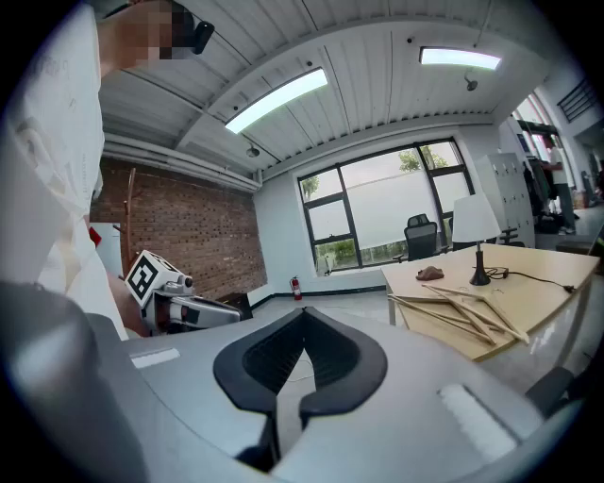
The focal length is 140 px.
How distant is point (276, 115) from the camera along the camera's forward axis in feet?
5.311

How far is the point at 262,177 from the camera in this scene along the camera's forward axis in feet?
9.960

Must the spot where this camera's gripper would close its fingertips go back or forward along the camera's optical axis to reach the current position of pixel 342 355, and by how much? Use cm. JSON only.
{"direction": "back", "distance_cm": 3.7}

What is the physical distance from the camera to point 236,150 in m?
2.141

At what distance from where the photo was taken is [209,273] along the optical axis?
197.4cm

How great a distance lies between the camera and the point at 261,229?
3256 millimetres

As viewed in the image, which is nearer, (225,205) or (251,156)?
(251,156)

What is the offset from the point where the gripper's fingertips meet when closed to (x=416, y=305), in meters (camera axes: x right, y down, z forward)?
(0.424, 0.197, 0.310)

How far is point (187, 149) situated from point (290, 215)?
2230mm

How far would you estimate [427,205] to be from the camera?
7.084 ft

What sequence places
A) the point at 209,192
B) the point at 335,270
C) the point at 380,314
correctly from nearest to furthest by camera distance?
the point at 380,314 → the point at 209,192 → the point at 335,270

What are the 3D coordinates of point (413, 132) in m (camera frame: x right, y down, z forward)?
(2.033, -1.956, 1.873)

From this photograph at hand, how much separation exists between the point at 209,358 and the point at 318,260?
2.766 m

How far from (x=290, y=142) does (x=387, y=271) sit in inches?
100.61

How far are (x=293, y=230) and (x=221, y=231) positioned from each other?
1.416 m

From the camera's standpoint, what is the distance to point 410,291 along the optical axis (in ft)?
1.809

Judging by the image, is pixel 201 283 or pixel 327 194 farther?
pixel 327 194

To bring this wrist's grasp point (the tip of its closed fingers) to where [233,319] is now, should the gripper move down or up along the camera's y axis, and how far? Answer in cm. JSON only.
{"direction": "down", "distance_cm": 6.3}

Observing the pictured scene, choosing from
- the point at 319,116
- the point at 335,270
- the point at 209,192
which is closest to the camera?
the point at 319,116

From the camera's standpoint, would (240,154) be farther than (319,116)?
Yes

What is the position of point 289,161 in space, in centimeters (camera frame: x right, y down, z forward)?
(-30.9, -159.4, 275.7)

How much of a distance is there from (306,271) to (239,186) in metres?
2.250

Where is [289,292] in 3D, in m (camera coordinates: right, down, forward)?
(-0.328, 1.219, 3.020)

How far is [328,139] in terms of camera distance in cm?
236.3

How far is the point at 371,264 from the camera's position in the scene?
261.9 cm

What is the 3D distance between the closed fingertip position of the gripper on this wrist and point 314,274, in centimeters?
282.6

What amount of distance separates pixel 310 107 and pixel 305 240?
7.508ft
